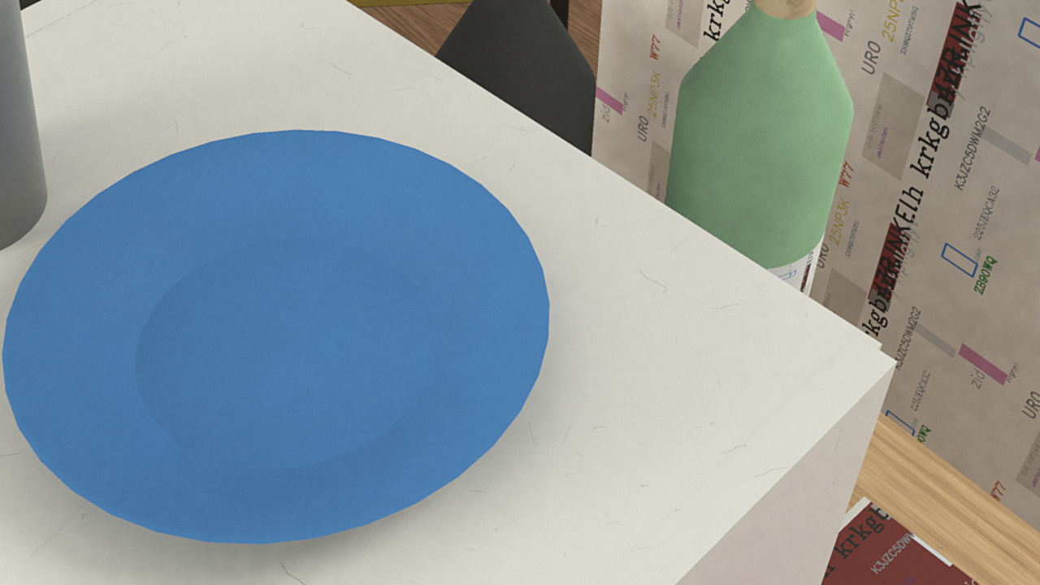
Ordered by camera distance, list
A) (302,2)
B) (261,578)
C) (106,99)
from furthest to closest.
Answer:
1. (302,2)
2. (106,99)
3. (261,578)

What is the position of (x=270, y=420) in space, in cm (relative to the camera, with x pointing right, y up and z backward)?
(-8.5, -4.4, -47.8)

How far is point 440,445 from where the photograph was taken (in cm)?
45.8

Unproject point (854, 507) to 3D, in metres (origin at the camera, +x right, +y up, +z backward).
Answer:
(0.190, -0.122, -0.798)

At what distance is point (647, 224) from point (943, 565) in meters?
0.341

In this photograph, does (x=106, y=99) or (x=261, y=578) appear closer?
(x=261, y=578)

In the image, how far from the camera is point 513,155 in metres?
0.573

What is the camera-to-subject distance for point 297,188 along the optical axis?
0.541 meters

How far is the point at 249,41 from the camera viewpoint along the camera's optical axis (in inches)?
24.42

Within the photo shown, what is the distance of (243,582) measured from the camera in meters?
0.441

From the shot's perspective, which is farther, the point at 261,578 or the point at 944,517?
the point at 944,517

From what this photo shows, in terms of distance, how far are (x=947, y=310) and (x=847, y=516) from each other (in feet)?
1.500

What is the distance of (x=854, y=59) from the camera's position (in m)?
1.133

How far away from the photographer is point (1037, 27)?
0.983 metres

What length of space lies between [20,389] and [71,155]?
139mm

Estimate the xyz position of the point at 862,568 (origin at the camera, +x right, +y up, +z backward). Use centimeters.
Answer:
(18.9, -15.2, -77.2)

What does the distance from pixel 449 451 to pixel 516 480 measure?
0.029 meters

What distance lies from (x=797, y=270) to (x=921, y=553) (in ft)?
0.580

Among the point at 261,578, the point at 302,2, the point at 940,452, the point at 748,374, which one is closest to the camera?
the point at 261,578

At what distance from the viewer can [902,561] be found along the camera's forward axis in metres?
0.775

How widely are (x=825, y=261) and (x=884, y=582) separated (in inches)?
22.13

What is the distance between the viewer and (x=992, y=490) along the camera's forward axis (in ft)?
4.182

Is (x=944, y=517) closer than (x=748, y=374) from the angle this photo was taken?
No
